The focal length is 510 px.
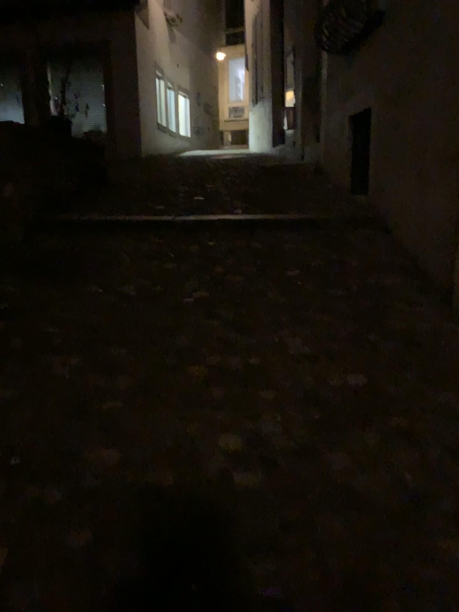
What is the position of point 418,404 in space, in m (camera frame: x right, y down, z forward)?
(0.74, 0.41, 1.98)

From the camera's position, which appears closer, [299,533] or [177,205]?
[299,533]

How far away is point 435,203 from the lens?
290 centimetres

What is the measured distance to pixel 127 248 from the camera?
370 cm

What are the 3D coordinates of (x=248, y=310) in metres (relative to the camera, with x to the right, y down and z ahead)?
(0.11, 0.06, 2.77)

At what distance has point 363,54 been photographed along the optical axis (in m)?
4.51

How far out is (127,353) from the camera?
2344mm

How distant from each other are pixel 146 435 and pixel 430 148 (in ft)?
7.49

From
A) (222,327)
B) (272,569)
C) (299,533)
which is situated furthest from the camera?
(222,327)

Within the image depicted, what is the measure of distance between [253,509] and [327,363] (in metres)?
0.89

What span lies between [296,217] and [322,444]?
2.81 m

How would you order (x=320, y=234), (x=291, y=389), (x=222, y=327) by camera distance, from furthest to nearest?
(x=320, y=234) → (x=222, y=327) → (x=291, y=389)

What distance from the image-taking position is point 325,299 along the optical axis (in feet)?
9.43

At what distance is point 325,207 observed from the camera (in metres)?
4.60

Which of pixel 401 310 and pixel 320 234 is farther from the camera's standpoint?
pixel 320 234

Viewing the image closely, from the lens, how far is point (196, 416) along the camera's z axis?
1953 millimetres

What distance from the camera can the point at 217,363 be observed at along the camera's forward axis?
7.54 ft

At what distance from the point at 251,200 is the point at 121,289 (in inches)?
87.6

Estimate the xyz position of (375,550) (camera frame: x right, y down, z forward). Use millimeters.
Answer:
(409, 699, 1421)

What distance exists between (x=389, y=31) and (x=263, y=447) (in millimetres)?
3384

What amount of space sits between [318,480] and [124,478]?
63 centimetres

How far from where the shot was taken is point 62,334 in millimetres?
2500

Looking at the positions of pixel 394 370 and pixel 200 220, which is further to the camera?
pixel 200 220
